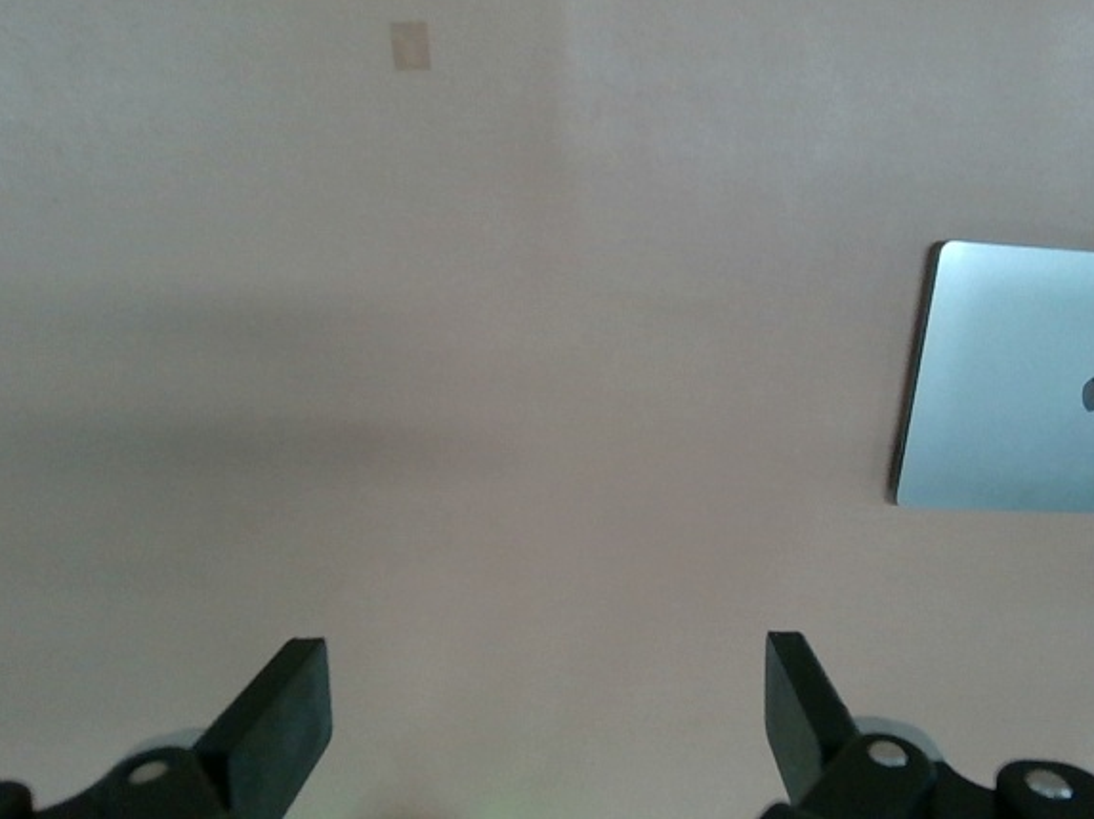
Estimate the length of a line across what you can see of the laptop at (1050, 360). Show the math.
Real span ~ 21.3 cm
Opposite edges: (1046, 510), (1054, 249)
Apparent span = sqrt((1054 - 1046)**2 + (510 - 249)**2) = 261 px
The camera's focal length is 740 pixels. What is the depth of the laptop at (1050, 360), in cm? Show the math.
Distance = focal length * real span / apparent span = 740 * 21.3 / 261 = 60.4 cm
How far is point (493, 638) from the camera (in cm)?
58.7
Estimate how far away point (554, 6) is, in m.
0.480
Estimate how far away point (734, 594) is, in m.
0.599
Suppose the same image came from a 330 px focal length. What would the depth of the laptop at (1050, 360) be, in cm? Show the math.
Distance = focal length * real span / apparent span = 330 * 21.3 / 261 = 26.9 cm
